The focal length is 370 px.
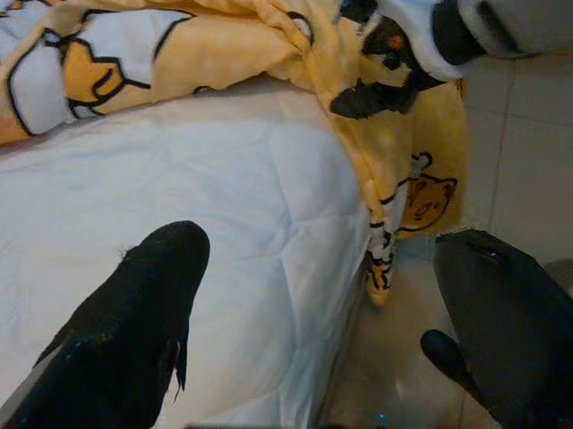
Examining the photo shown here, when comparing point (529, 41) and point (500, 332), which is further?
point (529, 41)

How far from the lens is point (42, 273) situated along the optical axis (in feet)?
1.006

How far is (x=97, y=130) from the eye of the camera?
37.9cm

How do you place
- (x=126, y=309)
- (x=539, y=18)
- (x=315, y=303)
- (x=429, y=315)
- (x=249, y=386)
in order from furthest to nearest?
(x=429, y=315) → (x=315, y=303) → (x=249, y=386) → (x=539, y=18) → (x=126, y=309)

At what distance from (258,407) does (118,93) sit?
0.324 metres

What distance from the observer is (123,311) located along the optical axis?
0.202 ft

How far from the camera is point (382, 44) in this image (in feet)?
0.929

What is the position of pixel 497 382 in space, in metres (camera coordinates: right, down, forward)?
(0.040, 0.032, 0.071)

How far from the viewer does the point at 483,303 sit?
0.079 metres

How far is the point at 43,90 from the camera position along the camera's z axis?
356 millimetres

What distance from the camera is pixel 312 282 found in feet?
1.087

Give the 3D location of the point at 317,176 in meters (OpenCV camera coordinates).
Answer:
(0.026, -0.040, 0.362)

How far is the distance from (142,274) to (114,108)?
1.215ft

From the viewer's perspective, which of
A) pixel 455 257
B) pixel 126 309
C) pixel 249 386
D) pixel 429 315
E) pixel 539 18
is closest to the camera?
pixel 126 309

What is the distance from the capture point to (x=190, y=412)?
257 mm

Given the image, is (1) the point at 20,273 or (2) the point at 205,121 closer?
(1) the point at 20,273

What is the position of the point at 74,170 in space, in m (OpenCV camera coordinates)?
(-0.212, -0.046, 0.357)

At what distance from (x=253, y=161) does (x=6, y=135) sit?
253 millimetres

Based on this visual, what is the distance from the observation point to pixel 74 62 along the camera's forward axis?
1.163ft

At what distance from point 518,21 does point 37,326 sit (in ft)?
1.288

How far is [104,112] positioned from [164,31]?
0.105 m

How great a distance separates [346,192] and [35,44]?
0.342 m

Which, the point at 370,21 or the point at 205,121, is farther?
the point at 205,121
